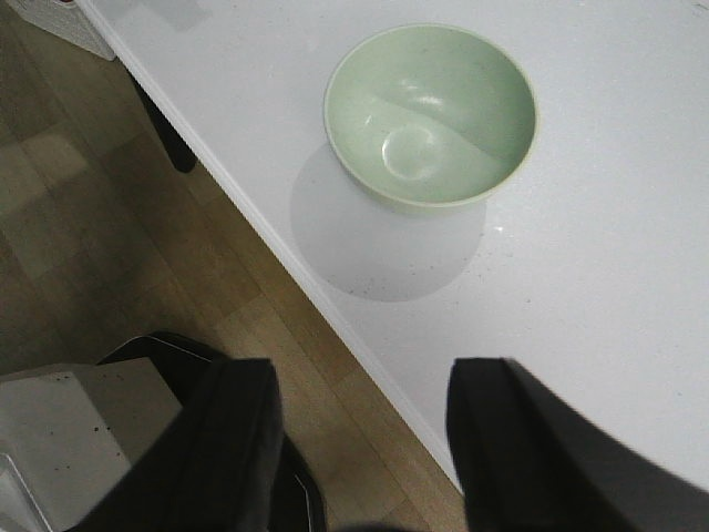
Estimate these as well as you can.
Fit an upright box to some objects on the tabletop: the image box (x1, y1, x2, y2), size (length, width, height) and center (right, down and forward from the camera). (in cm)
1. light green bowl: [325, 24, 535, 209]; [12.8, 11.4, 6.5]; [4.5, -9.2, 37.0] cm

